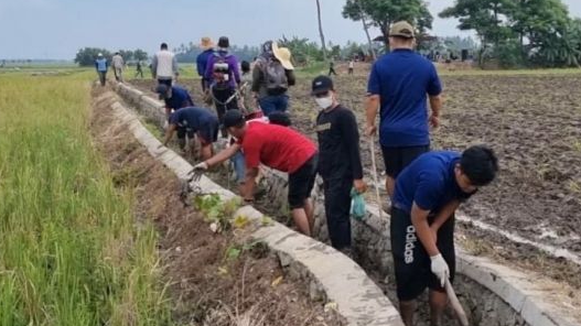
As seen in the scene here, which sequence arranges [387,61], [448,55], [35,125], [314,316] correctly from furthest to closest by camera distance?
1. [448,55]
2. [35,125]
3. [387,61]
4. [314,316]

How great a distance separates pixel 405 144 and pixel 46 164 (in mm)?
3465

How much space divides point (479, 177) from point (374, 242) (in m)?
1.84

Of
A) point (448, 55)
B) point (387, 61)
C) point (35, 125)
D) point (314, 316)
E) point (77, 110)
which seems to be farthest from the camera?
point (448, 55)

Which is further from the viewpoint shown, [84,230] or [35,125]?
[35,125]

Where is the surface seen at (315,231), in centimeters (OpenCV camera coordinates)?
(20, 53, 547)

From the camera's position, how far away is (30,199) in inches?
191

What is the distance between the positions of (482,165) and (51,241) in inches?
93.8

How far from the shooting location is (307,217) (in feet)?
16.5

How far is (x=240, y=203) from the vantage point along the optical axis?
5.05 m

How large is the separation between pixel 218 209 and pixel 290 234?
807mm

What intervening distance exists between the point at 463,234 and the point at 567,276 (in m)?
0.88

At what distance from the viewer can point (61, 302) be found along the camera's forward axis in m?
3.24

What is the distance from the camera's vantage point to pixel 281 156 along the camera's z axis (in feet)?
15.9

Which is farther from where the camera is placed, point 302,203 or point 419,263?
point 302,203

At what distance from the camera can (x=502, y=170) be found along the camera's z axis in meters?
6.94

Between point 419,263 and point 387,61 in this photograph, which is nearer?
point 419,263

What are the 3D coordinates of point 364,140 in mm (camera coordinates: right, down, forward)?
(965, -295, 9244)

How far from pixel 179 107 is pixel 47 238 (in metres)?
5.21

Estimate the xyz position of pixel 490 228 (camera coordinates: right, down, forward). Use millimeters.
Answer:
(1417, 466, 5010)

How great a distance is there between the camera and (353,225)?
5.08 metres

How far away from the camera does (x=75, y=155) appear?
6923 millimetres

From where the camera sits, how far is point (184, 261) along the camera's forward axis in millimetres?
4499
